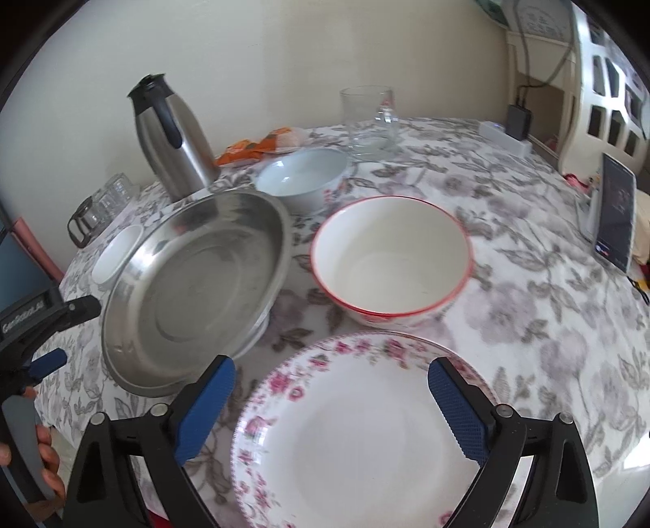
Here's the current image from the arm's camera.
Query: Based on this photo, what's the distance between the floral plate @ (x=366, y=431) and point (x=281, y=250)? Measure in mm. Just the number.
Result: 146
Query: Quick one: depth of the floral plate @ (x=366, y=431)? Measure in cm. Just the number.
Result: 15.0
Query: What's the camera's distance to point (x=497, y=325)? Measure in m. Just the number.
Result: 0.174
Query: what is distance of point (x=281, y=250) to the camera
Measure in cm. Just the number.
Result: 18.7
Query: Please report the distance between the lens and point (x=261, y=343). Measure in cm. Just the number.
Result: 20.7
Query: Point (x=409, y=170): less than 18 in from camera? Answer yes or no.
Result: yes
